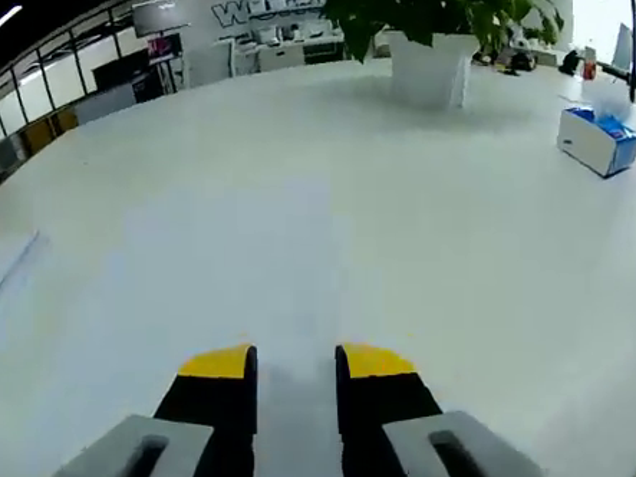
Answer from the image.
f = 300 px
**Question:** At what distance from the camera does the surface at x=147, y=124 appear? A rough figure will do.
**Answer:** Maybe 25 inches.

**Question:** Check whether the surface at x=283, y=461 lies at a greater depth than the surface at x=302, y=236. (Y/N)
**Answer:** N

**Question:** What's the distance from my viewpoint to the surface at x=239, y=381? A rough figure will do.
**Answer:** The depth is 3 inches.

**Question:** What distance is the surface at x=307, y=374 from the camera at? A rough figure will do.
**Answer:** That's 6 inches.

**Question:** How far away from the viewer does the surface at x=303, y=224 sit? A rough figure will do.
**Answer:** 10 inches.

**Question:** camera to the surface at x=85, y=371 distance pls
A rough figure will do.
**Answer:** It's 6 inches away.

